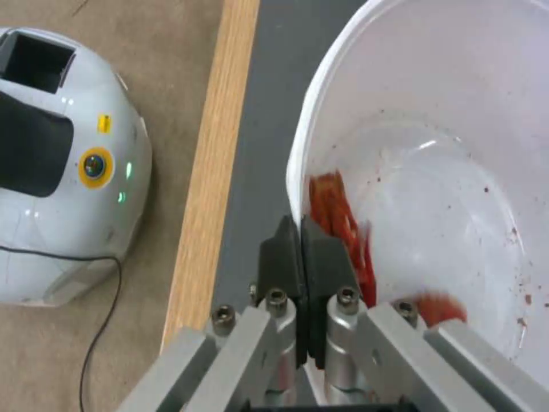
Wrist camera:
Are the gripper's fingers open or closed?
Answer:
The gripper is closed, or very nearly so.
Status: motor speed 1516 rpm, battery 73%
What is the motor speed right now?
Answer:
1516 rpm
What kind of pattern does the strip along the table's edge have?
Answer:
Wood grain
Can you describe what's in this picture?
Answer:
A gripper with dark fingertips is over the rim of a white container with red pieces and dark specks inside, on a grey table with a white machine on the floor beside it.
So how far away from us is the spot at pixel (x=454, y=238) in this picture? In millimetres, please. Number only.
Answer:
214
